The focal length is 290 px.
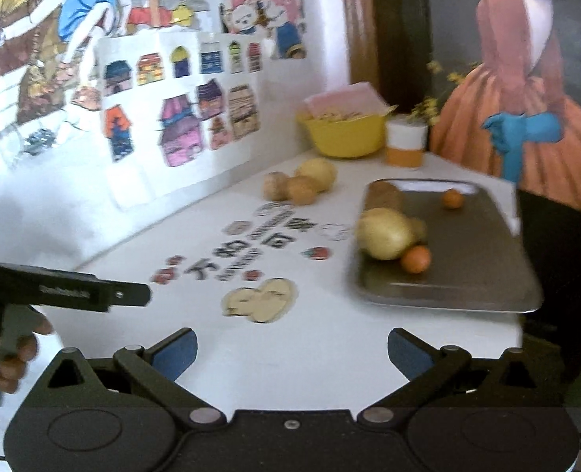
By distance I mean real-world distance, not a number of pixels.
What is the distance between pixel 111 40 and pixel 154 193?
24.5 centimetres

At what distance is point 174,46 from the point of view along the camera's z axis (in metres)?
0.355

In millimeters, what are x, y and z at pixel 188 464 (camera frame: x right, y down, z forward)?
(-18, 39, 37)

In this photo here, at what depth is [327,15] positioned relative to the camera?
1.970ft

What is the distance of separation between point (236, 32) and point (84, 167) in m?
0.352

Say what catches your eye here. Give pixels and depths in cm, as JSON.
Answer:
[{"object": "brown elongated fruit", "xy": [384, 193], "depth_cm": 35.4}, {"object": "white-and-orange cup", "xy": [406, 143], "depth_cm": 52.2}, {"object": "yellow bowl", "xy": [343, 131], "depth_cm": 55.1}, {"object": "yellow-green round fruit", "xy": [386, 233], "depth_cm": 28.2}, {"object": "grey metal tray", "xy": [470, 264], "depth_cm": 28.2}]

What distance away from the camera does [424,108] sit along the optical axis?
456 millimetres

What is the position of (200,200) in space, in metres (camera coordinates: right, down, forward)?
(-0.156, -0.063, 0.497)

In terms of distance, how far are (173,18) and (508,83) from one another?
80.7 cm

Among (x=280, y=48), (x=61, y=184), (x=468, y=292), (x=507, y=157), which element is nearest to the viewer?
(x=468, y=292)

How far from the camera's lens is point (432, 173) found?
0.532 meters

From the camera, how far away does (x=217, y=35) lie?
41.1cm

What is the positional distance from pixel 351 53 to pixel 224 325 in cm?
68.0

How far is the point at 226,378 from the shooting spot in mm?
203

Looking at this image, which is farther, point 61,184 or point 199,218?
point 199,218

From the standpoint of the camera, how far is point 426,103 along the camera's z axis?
46.1 cm

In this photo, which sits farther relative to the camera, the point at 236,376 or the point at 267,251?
the point at 267,251

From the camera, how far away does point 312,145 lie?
0.713 m
